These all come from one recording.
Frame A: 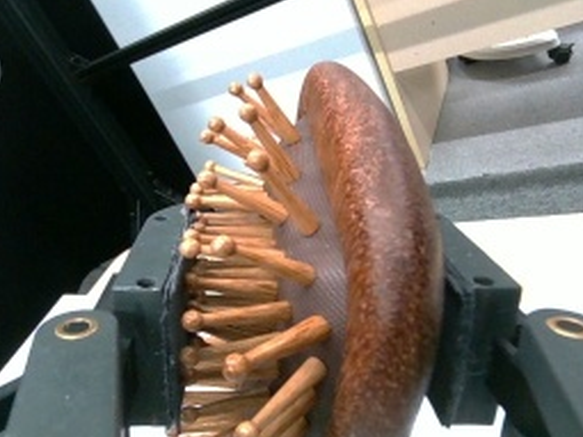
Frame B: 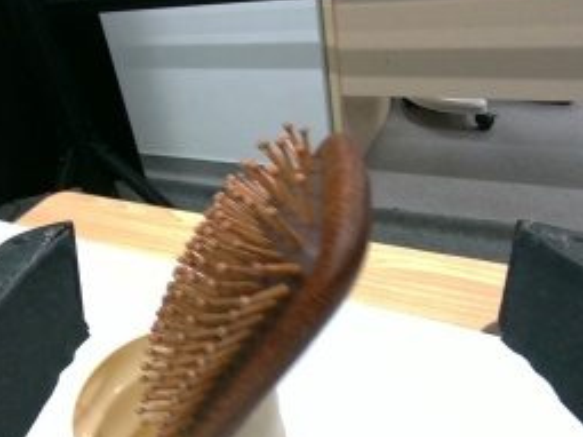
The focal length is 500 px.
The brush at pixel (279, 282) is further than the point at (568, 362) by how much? 0.05 meters more distance.
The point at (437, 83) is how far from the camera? The point at (437, 83) sits about 1.32 meters away.
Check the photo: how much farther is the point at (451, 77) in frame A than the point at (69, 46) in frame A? About 0.59 meters further away.
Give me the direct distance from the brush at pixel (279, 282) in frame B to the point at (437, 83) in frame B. They're about 1.30 meters apart.
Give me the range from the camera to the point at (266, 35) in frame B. 1.36 meters from the camera.
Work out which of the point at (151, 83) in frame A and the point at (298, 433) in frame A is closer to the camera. The point at (298, 433) in frame A is nearer.
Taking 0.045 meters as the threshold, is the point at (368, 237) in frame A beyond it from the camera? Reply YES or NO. YES
